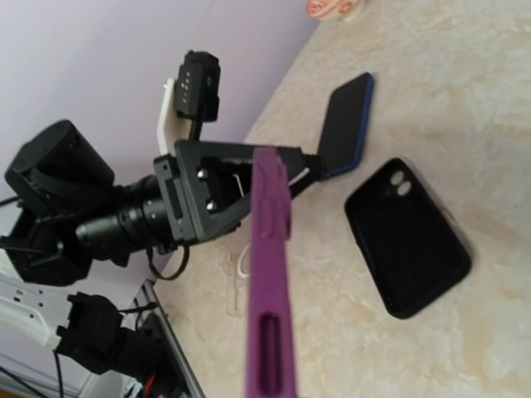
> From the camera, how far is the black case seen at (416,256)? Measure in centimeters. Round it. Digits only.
33
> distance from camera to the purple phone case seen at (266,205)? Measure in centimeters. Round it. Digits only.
11
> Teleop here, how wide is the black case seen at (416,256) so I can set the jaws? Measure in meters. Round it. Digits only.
0.08
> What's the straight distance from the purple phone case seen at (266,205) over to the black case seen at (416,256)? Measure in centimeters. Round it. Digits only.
26
